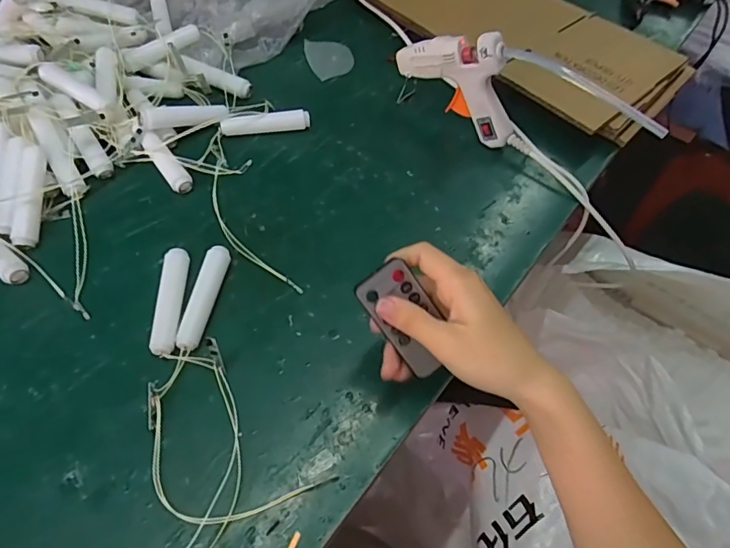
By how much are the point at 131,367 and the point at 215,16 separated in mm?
422

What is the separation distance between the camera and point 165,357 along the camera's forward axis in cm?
36.9

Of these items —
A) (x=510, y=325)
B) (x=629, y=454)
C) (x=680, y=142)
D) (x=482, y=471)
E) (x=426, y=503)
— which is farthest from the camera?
(x=680, y=142)

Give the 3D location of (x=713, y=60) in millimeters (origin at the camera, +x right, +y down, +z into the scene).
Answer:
(808, -496, 1150)

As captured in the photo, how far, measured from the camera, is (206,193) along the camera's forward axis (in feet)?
1.54

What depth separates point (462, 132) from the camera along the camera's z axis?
537mm

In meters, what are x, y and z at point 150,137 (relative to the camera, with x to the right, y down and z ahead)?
(-0.207, -0.131, 0.478)

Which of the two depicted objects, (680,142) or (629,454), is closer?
(629,454)

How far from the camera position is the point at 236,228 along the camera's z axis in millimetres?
449

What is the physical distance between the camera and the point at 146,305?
39.9 cm

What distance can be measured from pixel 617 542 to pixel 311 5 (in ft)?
1.97

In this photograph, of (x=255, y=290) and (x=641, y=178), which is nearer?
(x=255, y=290)

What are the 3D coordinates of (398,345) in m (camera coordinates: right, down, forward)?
(0.023, 0.048, 0.335)

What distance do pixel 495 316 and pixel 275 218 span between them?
0.24m

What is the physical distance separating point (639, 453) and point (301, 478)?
39.4cm

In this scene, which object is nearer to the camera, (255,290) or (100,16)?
(255,290)

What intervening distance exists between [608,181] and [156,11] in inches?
59.92

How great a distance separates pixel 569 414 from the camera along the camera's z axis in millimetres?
294

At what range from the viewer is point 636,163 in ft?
4.99

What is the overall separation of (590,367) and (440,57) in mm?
435

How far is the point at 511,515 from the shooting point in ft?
1.98

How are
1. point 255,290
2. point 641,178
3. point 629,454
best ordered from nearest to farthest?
point 255,290, point 629,454, point 641,178

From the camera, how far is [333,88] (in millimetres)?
574
